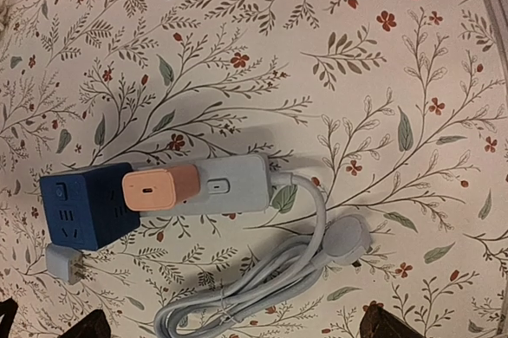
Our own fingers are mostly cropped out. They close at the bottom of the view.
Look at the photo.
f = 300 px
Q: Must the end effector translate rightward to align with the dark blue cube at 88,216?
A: No
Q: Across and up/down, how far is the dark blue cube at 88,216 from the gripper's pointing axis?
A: Left 0.10 metres, then down 0.02 metres
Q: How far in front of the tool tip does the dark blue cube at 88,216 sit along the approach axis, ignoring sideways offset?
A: 0.10 metres
